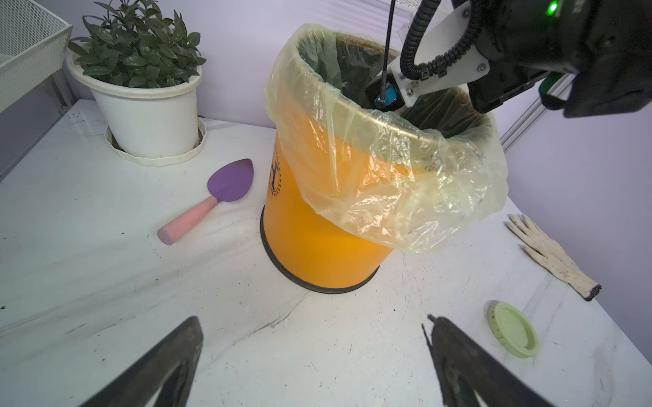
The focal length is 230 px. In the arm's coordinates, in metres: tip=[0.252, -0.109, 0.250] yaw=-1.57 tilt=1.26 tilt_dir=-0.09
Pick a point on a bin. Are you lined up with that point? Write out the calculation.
Bin: at (317, 229)
Where the gripper would land, going straight down: (263, 401)
Gap right in the picture ≈ 0.024 m
Gap up in the picture ≈ 0.131 m
Picture right, in the arm's axes = (cos(yaw), sin(yaw)) = (cos(-1.57), sin(-1.57)) = (0.001, -1.000)
Picture up, in the arm's axes = (-sin(yaw), cos(yaw)) = (1.000, 0.001)
Move = gap right × picture right + gap up × picture up = 0.024 × (0.001, -1.000) + 0.131 × (1.000, 0.001) = (0.131, -0.024) m
Goal = tip + move = (0.252, -0.109) + (0.131, -0.024) = (0.383, -0.133) m
Length of the move = √(0.131² + (-0.024)²) = 0.133 m
Lined up (within 0.02 m)? 0.133 ≥ 0.02, so no
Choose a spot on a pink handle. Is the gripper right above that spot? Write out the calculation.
Pink handle: at (189, 221)
Where the gripper would land, going straight down: (263, 401)
Gap right in the picture ≈ -0.143 m
Gap up in the picture ≈ 0.187 m
Picture right, in the arm's axes = (cos(yaw), sin(yaw)) = (cos(-1.57), sin(-1.57)) = (0.001, -1.000)
Picture up, in the arm's axes = (-sin(yaw), cos(yaw)) = (1.000, 0.001)
Move = gap right × picture right + gap up × picture up = -0.143 × (0.001, -1.000) + 0.187 × (1.000, 0.001) = (0.187, 0.143) m
Goal = tip + move = (0.252, -0.109) + (0.187, 0.143) = (0.439, 0.034) m
Length of the move = √(0.187² + 0.143²) = 0.235 m
Lined up (within 0.02 m)? 0.235 ≥ 0.02, so no
